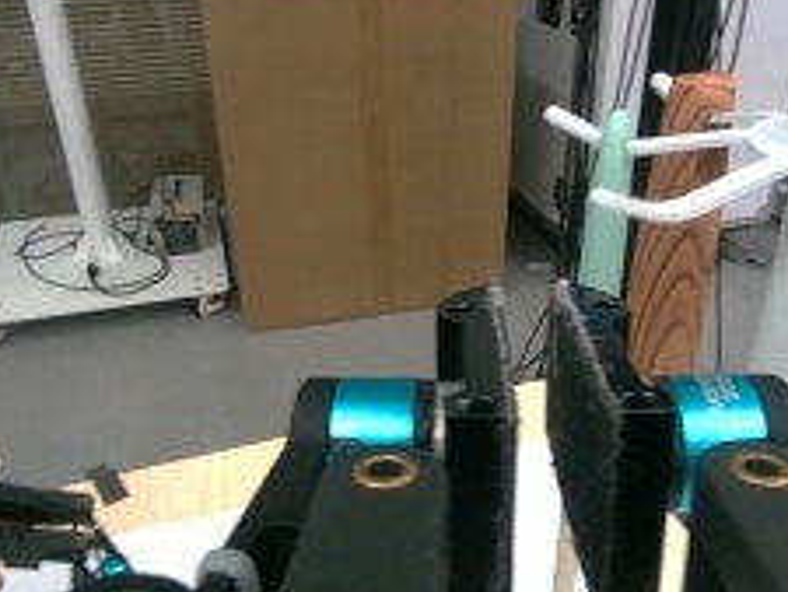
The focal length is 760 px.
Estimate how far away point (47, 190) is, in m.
2.387
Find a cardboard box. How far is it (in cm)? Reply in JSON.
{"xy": [362, 127], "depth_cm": 184.7}
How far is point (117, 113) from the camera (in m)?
2.282
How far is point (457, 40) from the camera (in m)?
1.813
